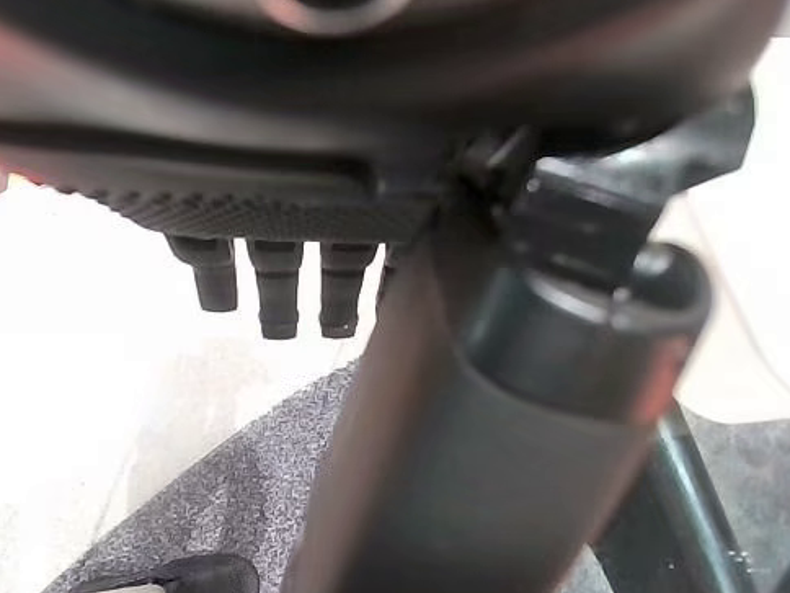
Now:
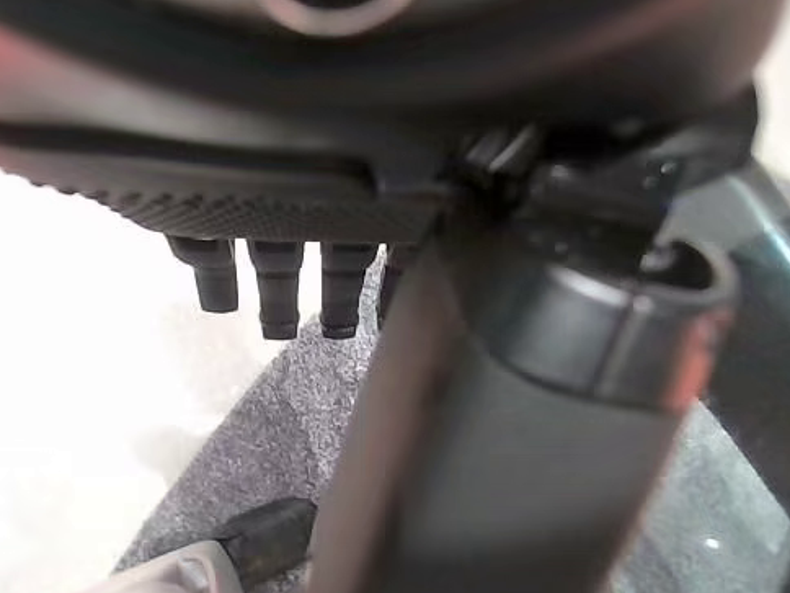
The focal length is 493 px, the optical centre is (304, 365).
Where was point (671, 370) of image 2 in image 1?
on the gripper
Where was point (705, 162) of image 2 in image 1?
on the gripper
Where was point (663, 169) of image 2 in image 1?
on the gripper
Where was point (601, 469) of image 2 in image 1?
on the gripper
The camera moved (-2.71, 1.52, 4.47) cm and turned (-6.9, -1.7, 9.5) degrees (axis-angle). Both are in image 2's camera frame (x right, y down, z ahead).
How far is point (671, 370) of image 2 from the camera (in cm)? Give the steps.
Match in image 1: it moves with the camera, so can't triangulate
Depth by eye ≈ 5.5 cm
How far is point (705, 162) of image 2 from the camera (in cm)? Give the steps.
Match in image 1: it moves with the camera, so can't triangulate
Depth by eye ≈ 5.6 cm
